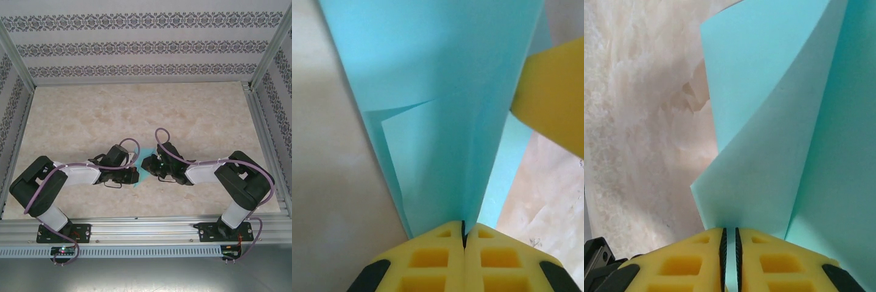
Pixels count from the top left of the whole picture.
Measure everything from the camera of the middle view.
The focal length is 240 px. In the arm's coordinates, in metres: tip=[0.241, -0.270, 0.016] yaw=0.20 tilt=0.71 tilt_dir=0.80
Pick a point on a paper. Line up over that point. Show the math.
Paper: at (442, 91)
Spot straight below the gripper: (459, 231)
Offset right in the image ≈ -0.012 m
Offset up in the image ≈ 0.055 m
Image right, in the arm's axes = (cos(yaw), sin(yaw)) = (cos(0.20), sin(0.20)) = (0.980, 0.199)
Image up, in the arm's axes = (-sin(yaw), cos(yaw)) = (-0.199, 0.980)
Move = offset right * image right + offset up * image up = -0.012 * (0.980, 0.199) + 0.055 * (-0.199, 0.980) = (-0.023, 0.052) m
New position = tip + move = (0.241, -0.270) + (-0.023, 0.052) = (0.218, -0.218) m
Length of the move = sqrt((-0.023)^2 + 0.052^2) = 0.057 m
Lined up before moving (within 0.02 m)? 0.057 >= 0.02, so no
